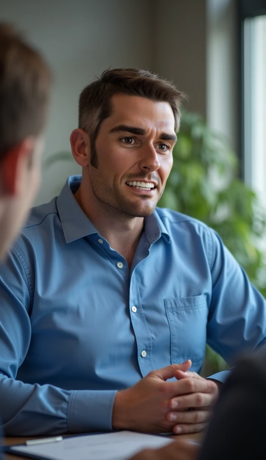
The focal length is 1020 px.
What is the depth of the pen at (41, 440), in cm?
131.8
